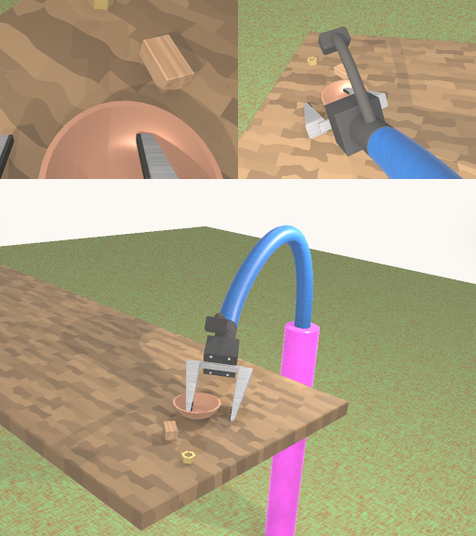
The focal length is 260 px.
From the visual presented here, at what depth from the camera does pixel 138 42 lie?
0.201 meters

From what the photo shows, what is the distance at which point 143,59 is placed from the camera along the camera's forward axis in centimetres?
18.9

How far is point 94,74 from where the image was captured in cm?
18.0

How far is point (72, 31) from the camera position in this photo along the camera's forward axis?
19.9 cm

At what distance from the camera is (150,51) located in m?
0.176

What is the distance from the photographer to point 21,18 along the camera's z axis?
0.659 ft

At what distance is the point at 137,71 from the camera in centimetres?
18.6
